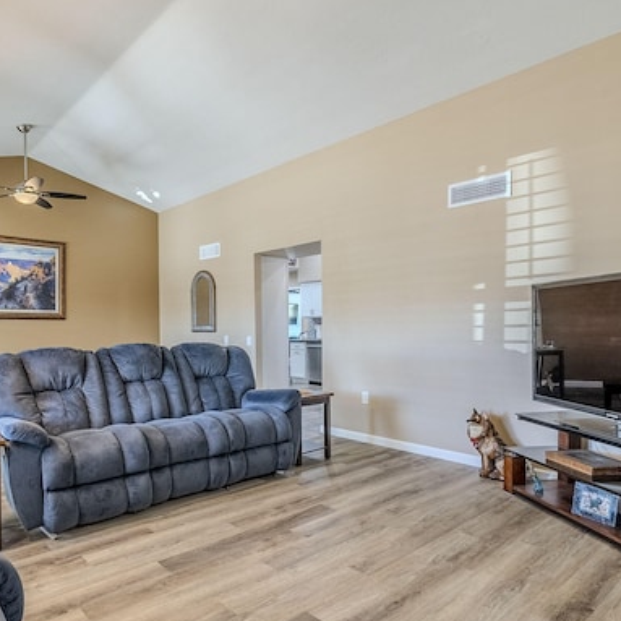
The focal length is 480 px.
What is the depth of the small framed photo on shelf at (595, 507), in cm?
266.4
